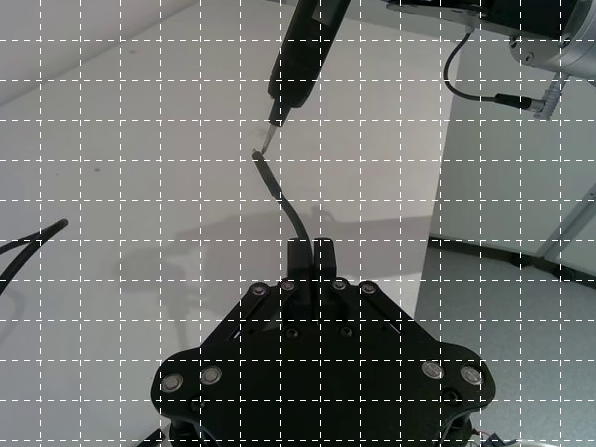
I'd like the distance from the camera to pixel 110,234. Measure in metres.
about 0.345m
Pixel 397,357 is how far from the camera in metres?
about 0.106m
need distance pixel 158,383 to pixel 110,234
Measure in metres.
about 0.282m
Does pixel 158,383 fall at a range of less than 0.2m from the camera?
yep
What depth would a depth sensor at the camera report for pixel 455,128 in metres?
about 1.036m
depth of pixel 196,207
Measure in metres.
about 0.377m
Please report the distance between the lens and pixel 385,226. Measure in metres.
about 0.381m
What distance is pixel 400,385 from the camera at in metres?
about 0.098m
